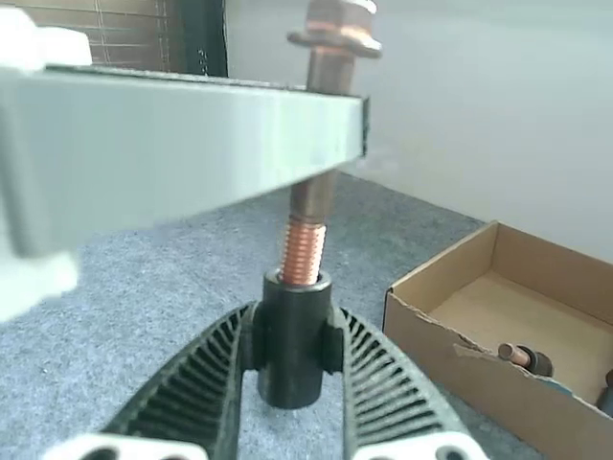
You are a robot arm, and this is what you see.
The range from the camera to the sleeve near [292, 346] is 0.111 metres.
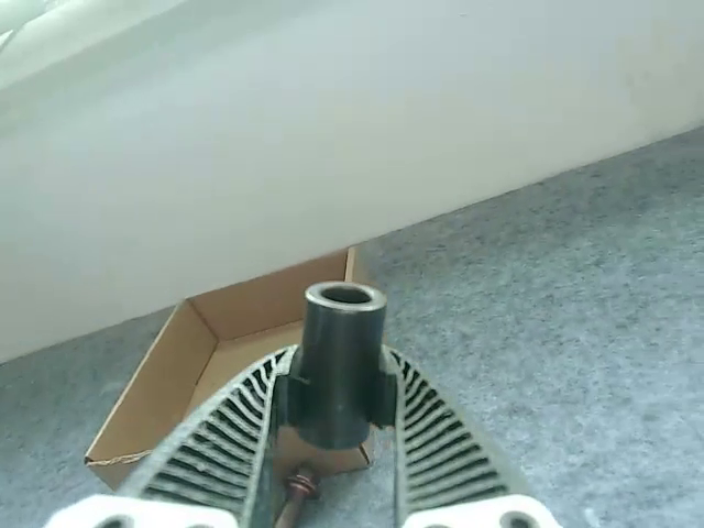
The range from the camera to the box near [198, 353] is 0.391 metres.
